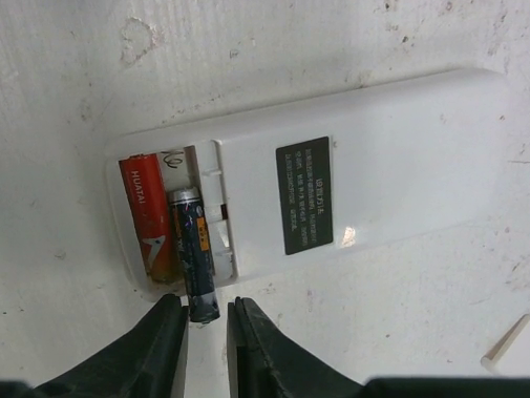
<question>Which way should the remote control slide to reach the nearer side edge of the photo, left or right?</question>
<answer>right</answer>
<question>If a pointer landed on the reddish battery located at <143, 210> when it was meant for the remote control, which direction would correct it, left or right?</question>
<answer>right</answer>
